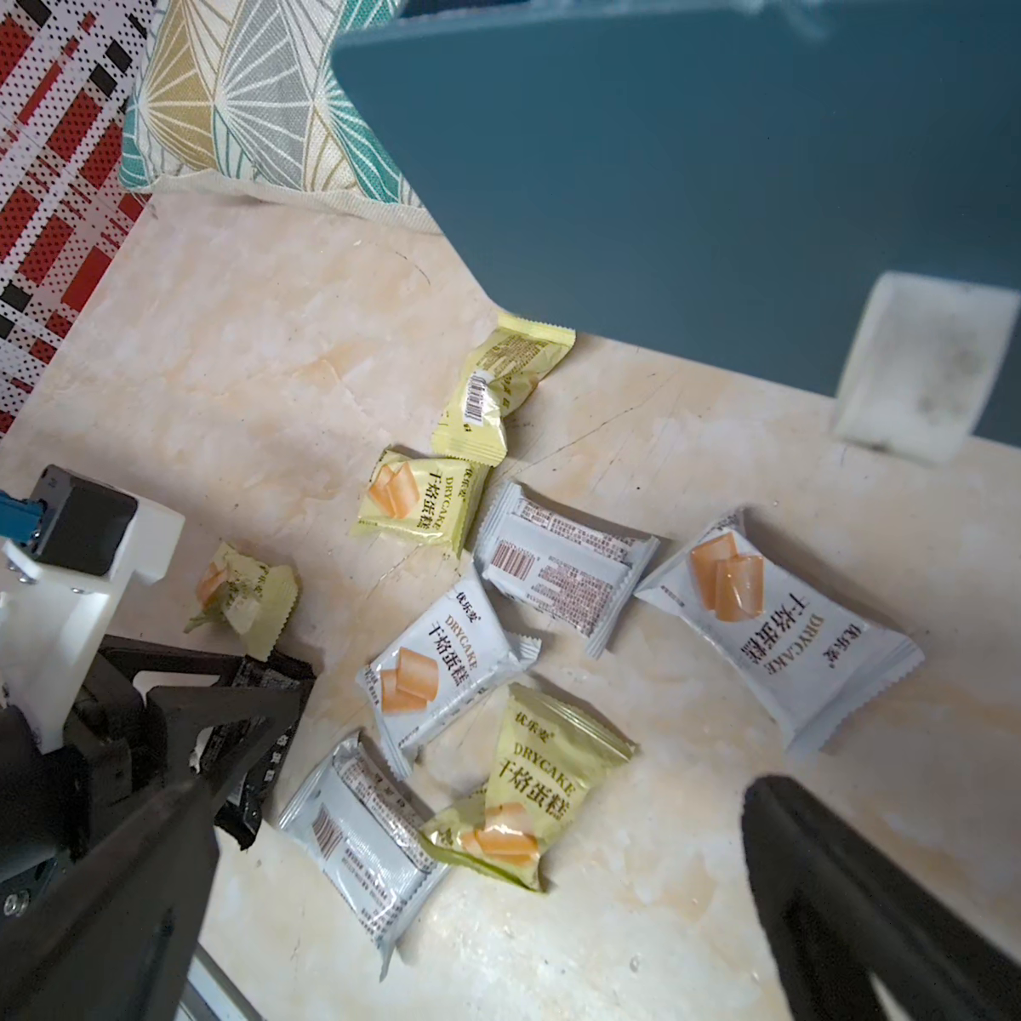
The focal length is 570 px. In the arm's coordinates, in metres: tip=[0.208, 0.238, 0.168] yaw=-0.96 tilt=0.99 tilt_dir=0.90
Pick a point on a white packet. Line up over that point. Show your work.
White packet: at (815, 661)
Where the gripper would land: (636, 821)
Offset right in the picture ≈ 0.072 m
Offset up in the picture ≈ 0.049 m
Picture right, in the arm's axes = (cos(yaw), sin(yaw)) = (cos(-0.96), sin(-0.96)) = (0.574, -0.819)
Picture up, in the arm's axes = (-sin(yaw), cos(yaw)) = (0.819, 0.574)
Move = offset right · picture right + offset up · picture up = 0.072 · (0.574, -0.819) + 0.049 · (0.819, 0.574) = (0.081, -0.031) m
Goal = tip + move = (0.208, 0.238) + (0.081, -0.031) = (0.289, 0.207) m
Distance to move = √(0.081² + (-0.031)²) = 0.087 m
Lined up to begin with (within 0.02 m)? 0.087 ≥ 0.02, so no
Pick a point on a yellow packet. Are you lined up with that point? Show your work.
Yellow packet: at (526, 349)
Where the gripper would land: (636, 821)
Offset right in the picture ≈ -0.026 m
Offset up in the picture ≈ 0.202 m
Picture right, in the arm's axes = (cos(yaw), sin(yaw)) = (cos(-0.96), sin(-0.96)) = (0.574, -0.819)
Picture up, in the arm's axes = (-sin(yaw), cos(yaw)) = (0.819, 0.574)
Move = offset right · picture right + offset up · picture up = -0.026 · (0.574, -0.819) + 0.202 · (0.819, 0.574) = (0.151, 0.137) m
Goal = tip + move = (0.208, 0.238) + (0.151, 0.137) = (0.359, 0.375) m
Distance to move = √(0.151² + 0.137²) = 0.204 m
Lined up (within 0.02 m)? 0.204 ≥ 0.02, so no
